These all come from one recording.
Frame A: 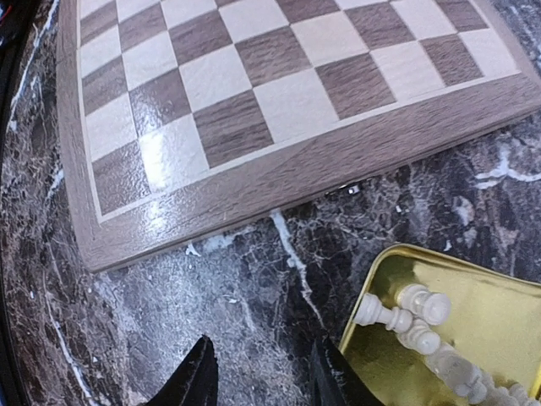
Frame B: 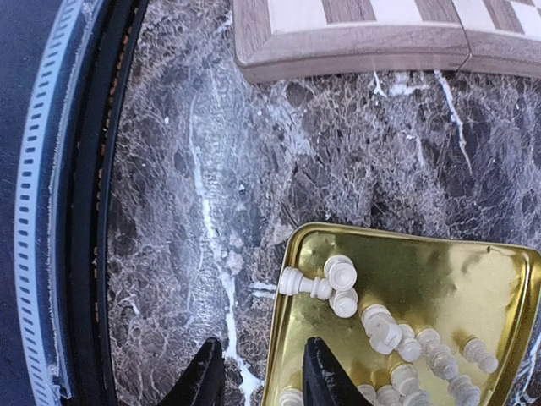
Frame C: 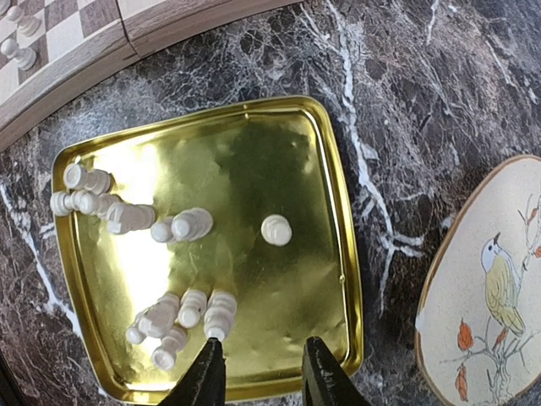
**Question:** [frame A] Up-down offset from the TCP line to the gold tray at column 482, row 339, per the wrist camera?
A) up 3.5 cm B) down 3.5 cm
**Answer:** B

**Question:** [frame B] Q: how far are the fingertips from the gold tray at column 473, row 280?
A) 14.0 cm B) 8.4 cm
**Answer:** A

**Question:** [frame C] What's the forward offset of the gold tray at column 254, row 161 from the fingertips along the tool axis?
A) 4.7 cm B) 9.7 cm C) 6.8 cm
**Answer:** B

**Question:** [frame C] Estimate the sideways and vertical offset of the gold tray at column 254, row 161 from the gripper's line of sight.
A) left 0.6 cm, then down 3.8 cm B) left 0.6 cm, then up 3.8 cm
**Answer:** B

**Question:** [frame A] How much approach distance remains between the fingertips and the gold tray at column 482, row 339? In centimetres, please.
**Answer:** 1.4 cm

